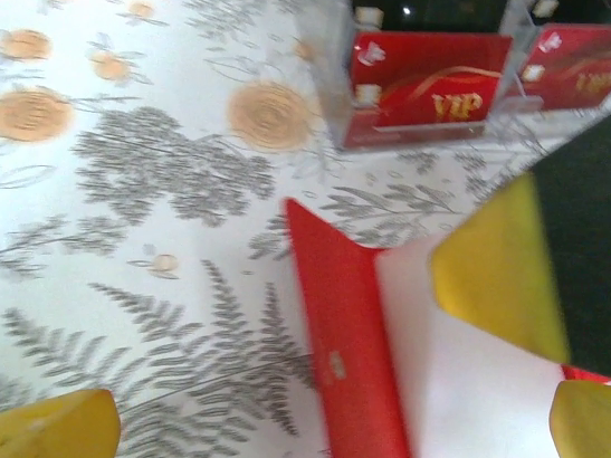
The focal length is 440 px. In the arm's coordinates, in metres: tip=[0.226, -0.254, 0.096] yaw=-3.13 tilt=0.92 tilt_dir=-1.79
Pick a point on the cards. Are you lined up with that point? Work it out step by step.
Cards: pixel (433, 85)
Where the gripper would land if lowered straight down: (274, 425)
Gap right in the image ≈ 0.068 m
Gap up in the image ≈ 0.153 m
Image right, in the arm's axes = (cos(yaw), sin(yaw)) = (cos(-3.13), sin(-3.13)) = (-1.000, -0.012)
Image up, in the arm's axes = (-sin(yaw), cos(yaw)) = (0.012, -1.000)
Move = gap right × image right + gap up × image up = 0.068 × (-1.000, -0.012) + 0.153 × (0.012, -1.000) = (-0.066, -0.154) m
Goal = tip + move = (0.226, -0.254) + (-0.066, -0.154) = (0.160, -0.408) m
Distance to move = √((-0.066)² + (-0.154)²) = 0.168 m
Lined up (within 0.02 m)? 0.168 ≥ 0.02, so no
